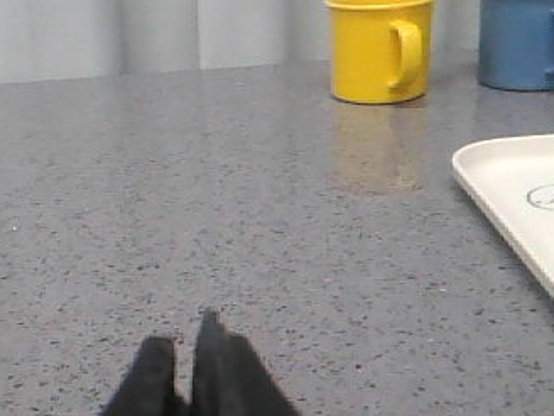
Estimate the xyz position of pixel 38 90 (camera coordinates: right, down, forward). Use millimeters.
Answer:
(-201, -99, 684)

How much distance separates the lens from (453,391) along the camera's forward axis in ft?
0.882

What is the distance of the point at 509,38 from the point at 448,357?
1.148ft

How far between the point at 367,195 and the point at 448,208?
0.138ft

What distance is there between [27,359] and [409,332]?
0.453ft

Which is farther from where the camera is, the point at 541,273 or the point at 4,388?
the point at 541,273

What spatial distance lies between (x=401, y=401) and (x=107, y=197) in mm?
230

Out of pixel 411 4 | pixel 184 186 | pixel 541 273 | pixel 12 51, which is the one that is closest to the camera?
pixel 541 273

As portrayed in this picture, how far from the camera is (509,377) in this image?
0.275 m

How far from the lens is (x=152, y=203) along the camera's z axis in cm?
43.2

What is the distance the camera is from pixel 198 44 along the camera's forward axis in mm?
722

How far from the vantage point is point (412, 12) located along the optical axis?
557mm

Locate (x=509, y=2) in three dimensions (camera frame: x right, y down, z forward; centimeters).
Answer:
(15.3, -13.6, 57.0)

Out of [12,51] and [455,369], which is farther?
[12,51]

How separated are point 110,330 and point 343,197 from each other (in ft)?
0.523

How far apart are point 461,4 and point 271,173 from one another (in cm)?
35.5

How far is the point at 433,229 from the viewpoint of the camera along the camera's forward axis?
386 millimetres

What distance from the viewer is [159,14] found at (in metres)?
0.714

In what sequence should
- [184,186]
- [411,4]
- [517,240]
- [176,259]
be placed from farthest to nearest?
[411,4], [184,186], [176,259], [517,240]

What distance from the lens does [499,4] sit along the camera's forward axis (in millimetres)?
576

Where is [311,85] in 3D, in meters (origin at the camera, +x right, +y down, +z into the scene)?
(0.026, -0.095, 0.646)

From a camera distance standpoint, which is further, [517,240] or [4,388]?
[517,240]

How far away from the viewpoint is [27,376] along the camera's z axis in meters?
0.284
